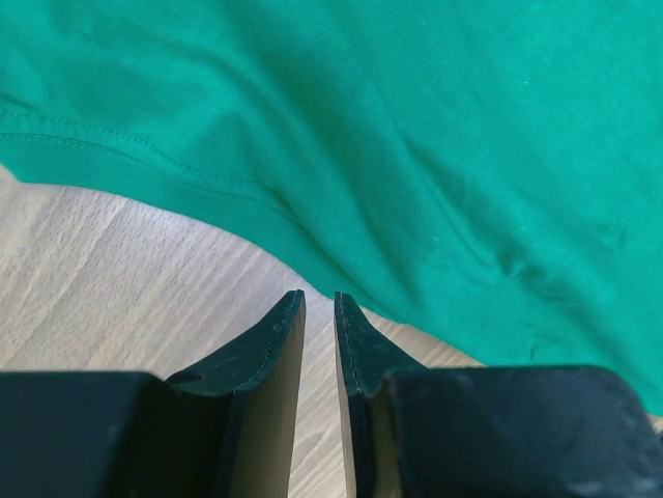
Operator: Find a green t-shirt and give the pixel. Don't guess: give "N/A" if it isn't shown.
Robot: 414,156
